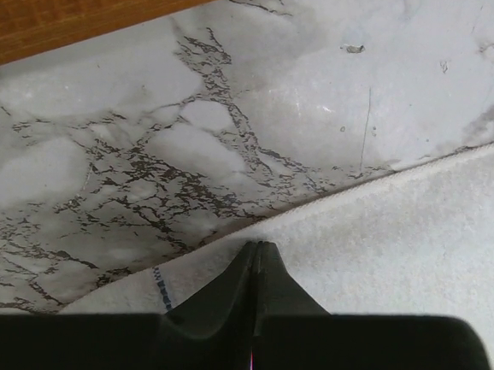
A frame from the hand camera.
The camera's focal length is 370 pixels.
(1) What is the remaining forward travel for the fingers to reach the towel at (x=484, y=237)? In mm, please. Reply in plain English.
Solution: The approach depth from the fingertips to the towel at (x=484, y=237) is about 28mm.
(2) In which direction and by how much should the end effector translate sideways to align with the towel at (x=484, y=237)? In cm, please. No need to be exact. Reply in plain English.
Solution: To line the gripper up with the towel at (x=484, y=237), it needs to move 12cm right.
